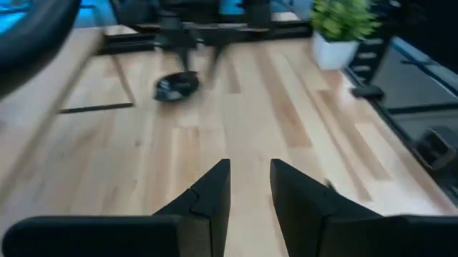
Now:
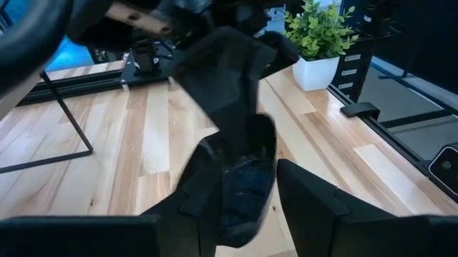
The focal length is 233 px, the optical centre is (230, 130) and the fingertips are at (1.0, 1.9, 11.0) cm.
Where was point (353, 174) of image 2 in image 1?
[350, 145]
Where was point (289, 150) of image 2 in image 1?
[300, 120]
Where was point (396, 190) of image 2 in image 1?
[383, 162]
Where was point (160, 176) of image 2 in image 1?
[191, 130]
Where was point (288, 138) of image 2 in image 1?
[301, 109]
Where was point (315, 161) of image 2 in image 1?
[321, 131]
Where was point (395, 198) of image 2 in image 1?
[381, 167]
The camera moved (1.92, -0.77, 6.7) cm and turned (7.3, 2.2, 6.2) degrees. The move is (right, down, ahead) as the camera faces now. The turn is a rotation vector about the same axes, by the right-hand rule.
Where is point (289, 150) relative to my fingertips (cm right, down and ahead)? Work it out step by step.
Match in image 1: (300, 120)
Lens distortion: small
With the camera's turn undone = (300, 120) rotated by (-7.3, -2.2, -6.2) degrees = (291, 143)
Disparity in y = 143 − 150 = -7 px, too small to triangulate
Estimated depth ≈ 34.4 cm
Right of the camera = (x − centre x) × depth ÷ focal length = (289 − 230) × 34.4 ÷ 233 = 8.7 cm
Down from the camera = (y − centre y) × depth ÷ focal length = (150 − 130) × 34.4 ÷ 233 = 3.0 cm
Offset = (right, down, depth) − fingertips = (8.7, 3.0, 34.4) − (1.0, 1.9, 11.0) = (7.7, 1.1, 23.4) cm
If I closed now, would that point be between the fingertips? no
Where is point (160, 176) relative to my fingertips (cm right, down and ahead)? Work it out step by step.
Match in image 1: (191, 130)
Lens distortion: small
With the camera's turn undone = (191, 130) rotated by (-7.3, -2.2, -6.2) degrees = (183, 165)
Disparity in x = 183 − 160 = 23 px
Pixels from centre = 183 − 230 = -47 px
Depth = (focal length × move right − pixels from centre × move ahead) ÷ disparity = (233 × 1.92 − (-47) × 6.7) ÷ 23 = (447.36 − (-314.9)) ÷ 23 = 762.26 ÷ 23 = 33.1 cm
Right of the camera = (x − centre x) × depth ÷ focal length = (160 − 230) × 33.1 ÷ 233 = -9.9 cm
Down from the camera = (y − centre y) × depth ÷ focal length = (176 − 130) × 33.1 ÷ 233 = 6.5 cm
Offset = (right, down, depth) − fingertips = (-9.9, 6.5, 33.1) − (1.0, 1.9, 11.0) = (-10.9, 4.6, 22.1) cm
If I closed now, would that point be between the fingertips? no
